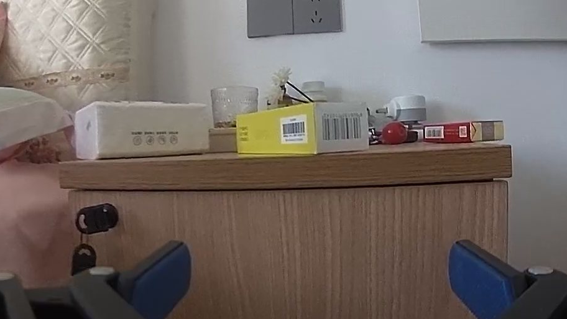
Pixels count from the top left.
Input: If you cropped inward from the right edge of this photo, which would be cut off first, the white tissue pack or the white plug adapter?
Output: the white plug adapter
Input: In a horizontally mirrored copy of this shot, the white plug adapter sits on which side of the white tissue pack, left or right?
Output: left
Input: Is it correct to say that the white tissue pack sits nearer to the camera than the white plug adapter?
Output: yes
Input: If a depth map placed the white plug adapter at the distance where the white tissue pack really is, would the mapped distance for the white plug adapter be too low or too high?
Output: too low
